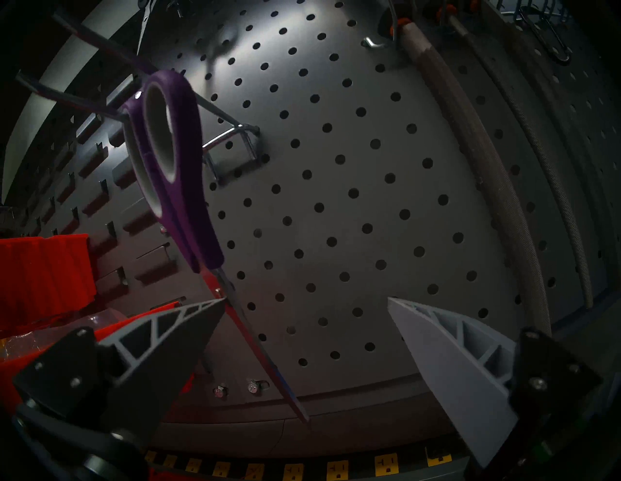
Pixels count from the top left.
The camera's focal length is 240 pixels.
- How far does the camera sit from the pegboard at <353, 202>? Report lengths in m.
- Looks like 0.159 meters.
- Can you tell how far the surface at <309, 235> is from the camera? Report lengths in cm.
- The depth is 16.7 centimeters.
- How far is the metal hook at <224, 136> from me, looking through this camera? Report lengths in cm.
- It's about 16.7 centimeters away.
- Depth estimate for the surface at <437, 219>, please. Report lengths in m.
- Roughly 0.144 meters.
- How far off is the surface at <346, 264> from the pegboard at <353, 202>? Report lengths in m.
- roughly 0.043 meters
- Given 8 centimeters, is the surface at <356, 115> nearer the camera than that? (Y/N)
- N
